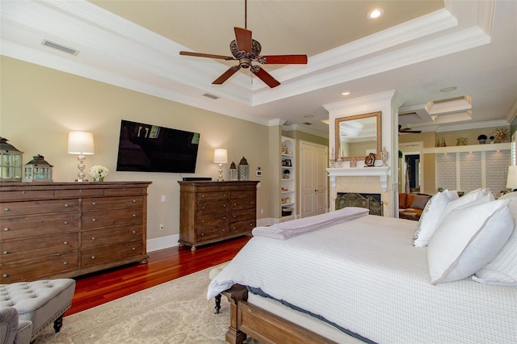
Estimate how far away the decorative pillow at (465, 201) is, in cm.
177.7
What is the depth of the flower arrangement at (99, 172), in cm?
337.5
